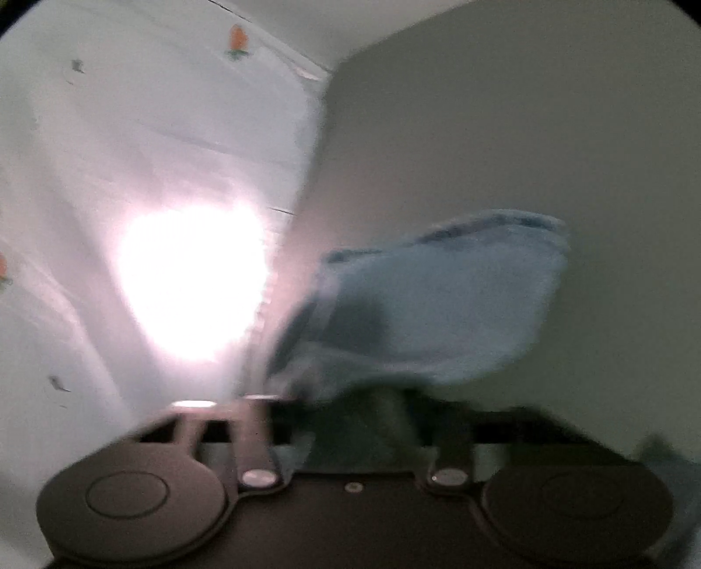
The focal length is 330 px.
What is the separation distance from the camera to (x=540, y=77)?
7.46 inches

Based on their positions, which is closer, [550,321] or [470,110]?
[550,321]

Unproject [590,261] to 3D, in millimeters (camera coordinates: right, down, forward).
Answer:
(132, -24, 149)

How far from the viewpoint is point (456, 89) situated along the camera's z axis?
255mm

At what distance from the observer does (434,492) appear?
0.052m

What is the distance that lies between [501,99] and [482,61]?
0.072m

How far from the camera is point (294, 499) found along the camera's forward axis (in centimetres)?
5.1

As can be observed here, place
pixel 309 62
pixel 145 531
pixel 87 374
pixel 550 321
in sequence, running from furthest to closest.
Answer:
pixel 309 62, pixel 87 374, pixel 550 321, pixel 145 531

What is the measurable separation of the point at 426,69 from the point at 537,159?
20.6 cm

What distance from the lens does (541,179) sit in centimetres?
18.1

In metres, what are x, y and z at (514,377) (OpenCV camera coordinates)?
(0.089, 0.042, 0.168)

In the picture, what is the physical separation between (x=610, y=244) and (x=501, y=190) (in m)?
0.088

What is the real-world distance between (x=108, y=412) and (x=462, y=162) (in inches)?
20.96

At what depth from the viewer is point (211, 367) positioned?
1.497 ft

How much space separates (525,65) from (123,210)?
484 millimetres

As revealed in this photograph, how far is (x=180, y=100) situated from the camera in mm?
337

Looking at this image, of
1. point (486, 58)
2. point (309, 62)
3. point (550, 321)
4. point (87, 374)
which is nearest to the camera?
point (550, 321)

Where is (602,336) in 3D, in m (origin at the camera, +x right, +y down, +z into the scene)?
(0.129, 0.017, 0.136)

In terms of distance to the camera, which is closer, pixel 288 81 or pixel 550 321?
pixel 550 321

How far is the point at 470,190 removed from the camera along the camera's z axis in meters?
0.223

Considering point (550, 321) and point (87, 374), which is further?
point (87, 374)

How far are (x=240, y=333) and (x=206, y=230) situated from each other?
6.43 inches

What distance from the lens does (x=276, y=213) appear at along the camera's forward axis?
1.504 feet
